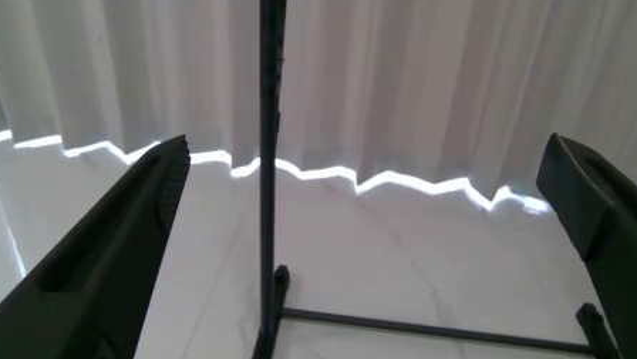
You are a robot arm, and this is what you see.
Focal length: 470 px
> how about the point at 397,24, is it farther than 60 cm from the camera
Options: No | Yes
Yes
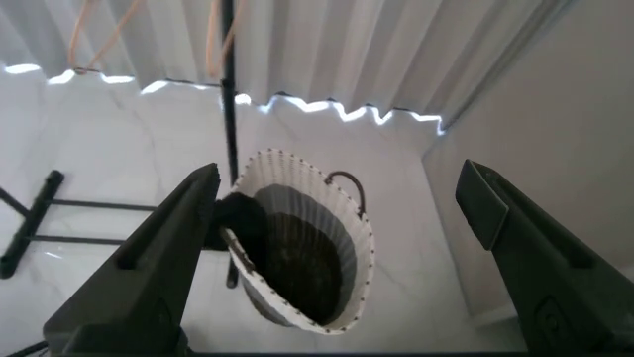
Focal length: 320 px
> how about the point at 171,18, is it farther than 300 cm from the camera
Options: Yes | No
No
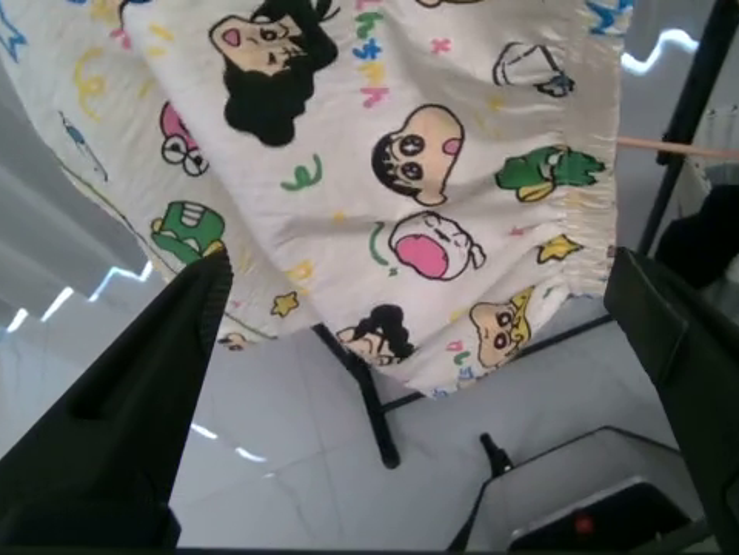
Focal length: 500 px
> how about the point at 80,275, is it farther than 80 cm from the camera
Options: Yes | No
Yes
